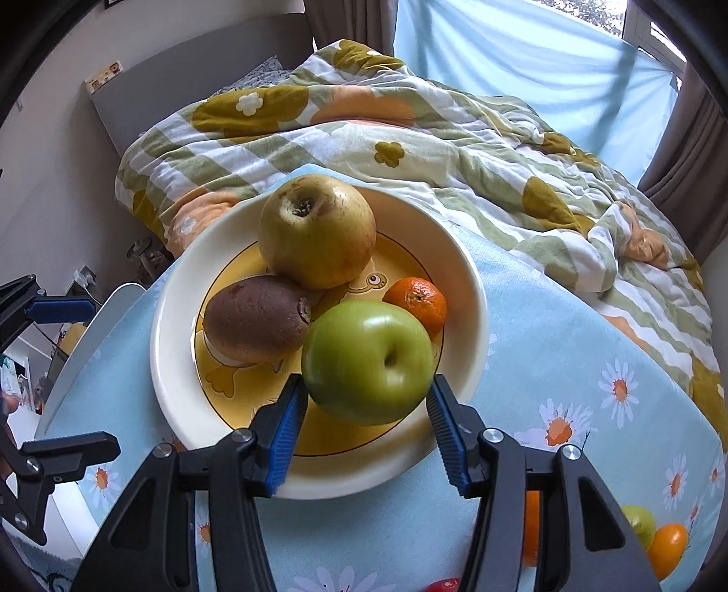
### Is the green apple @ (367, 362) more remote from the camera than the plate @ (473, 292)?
nope

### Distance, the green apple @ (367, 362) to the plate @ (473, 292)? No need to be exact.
about 79 mm

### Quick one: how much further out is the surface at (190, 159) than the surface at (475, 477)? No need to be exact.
about 484 mm

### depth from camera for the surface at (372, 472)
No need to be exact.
about 104 mm

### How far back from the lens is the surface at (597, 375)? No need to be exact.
about 149 mm

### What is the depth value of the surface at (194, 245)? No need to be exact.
about 167 mm

